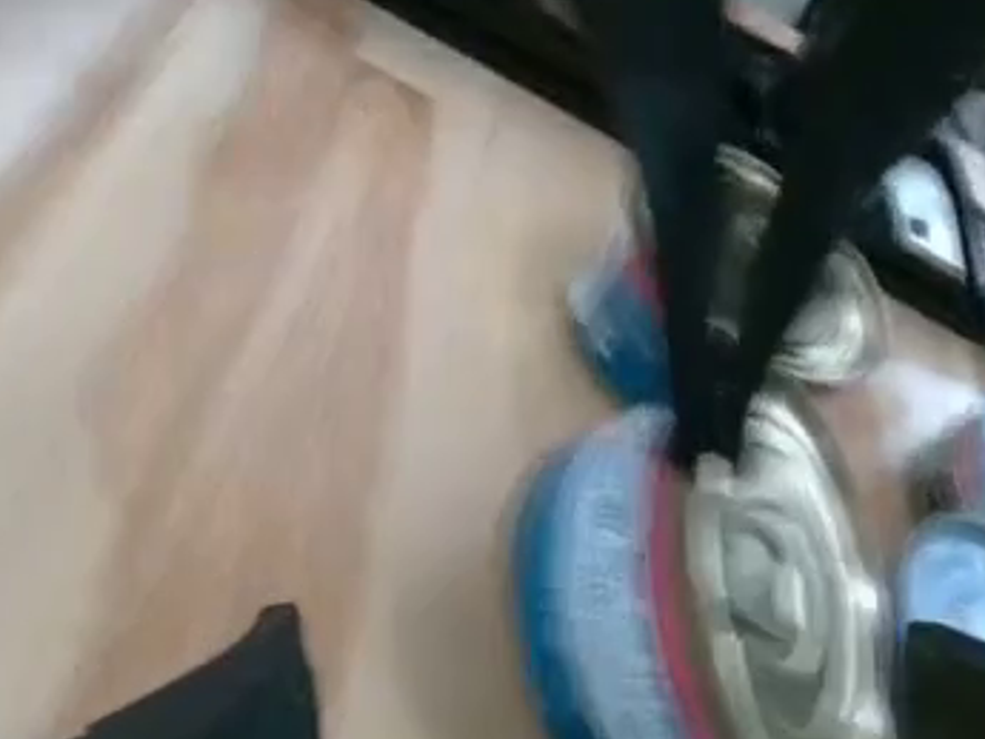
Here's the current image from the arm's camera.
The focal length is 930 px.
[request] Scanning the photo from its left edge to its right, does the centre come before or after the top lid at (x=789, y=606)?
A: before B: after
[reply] A
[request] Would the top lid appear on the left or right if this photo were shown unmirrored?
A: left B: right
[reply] B
